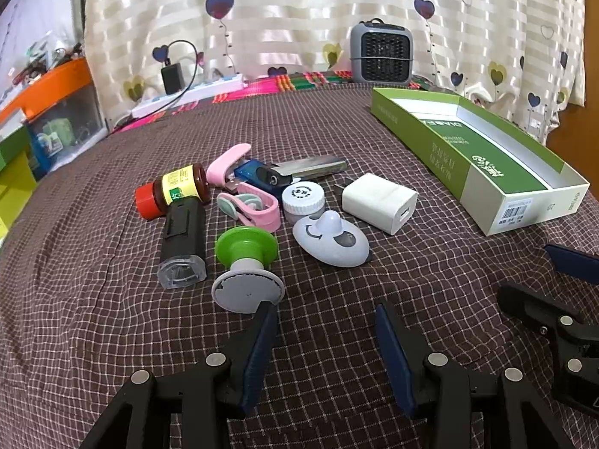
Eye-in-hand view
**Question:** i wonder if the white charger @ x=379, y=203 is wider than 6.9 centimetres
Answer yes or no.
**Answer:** no

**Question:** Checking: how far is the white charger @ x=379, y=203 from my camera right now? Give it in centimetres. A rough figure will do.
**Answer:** 15 centimetres

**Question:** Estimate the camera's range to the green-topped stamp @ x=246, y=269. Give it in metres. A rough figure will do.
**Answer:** 0.11 metres

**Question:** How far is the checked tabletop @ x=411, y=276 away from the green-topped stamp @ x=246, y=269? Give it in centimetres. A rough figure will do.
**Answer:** 8 centimetres

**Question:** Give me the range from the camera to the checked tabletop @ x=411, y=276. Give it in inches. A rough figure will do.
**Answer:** 5 inches

